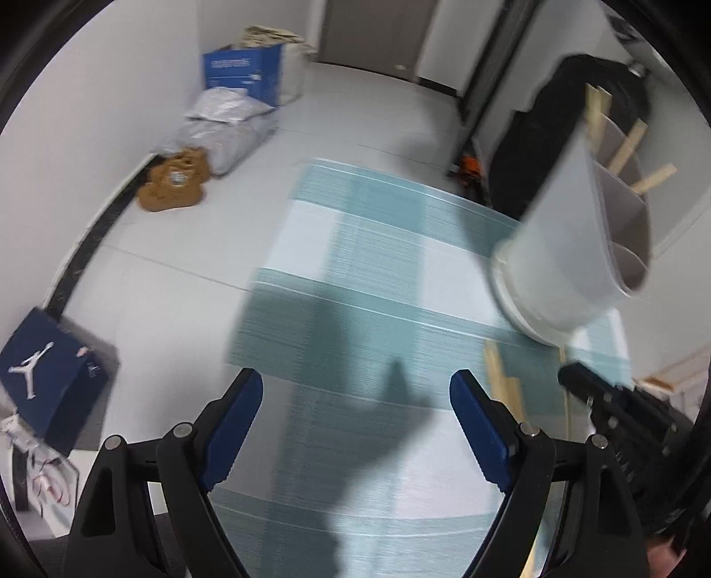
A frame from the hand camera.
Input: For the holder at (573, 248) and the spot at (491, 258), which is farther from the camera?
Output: the spot at (491, 258)
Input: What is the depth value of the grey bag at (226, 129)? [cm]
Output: 73.9 cm
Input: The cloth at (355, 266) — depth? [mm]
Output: 200 mm
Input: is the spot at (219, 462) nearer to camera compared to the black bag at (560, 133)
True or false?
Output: true
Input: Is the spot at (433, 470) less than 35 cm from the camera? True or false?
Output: true
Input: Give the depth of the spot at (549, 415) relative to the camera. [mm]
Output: 171 mm
